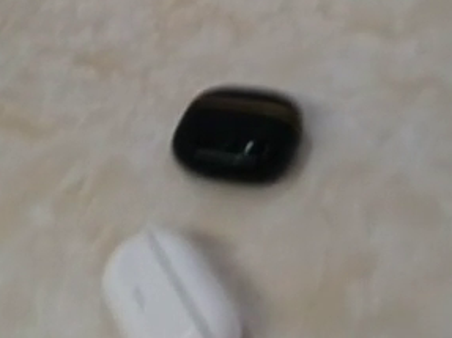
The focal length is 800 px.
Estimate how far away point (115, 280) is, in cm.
29.4
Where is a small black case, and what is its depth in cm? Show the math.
Pixel: (238, 132)
Edge pixels: (180, 124), (298, 143)
Apparent size = sqrt((298 - 180)^2 + (143 - 124)^2) = 120 px
Actual size ≈ 5.1 cm
Depth = focal length * actual size / apparent size = 800 * 5.1 / 120 = 34.0 cm
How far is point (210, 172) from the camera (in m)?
0.328
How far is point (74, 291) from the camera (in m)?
0.324
